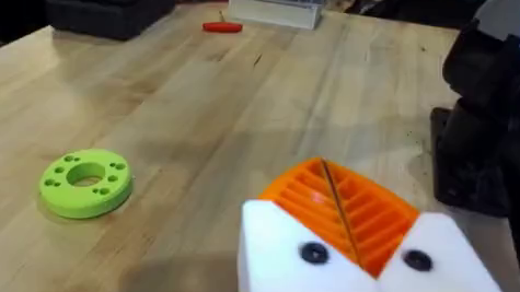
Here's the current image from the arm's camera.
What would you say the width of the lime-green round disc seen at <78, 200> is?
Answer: I'd put it at 8.4 centimetres.
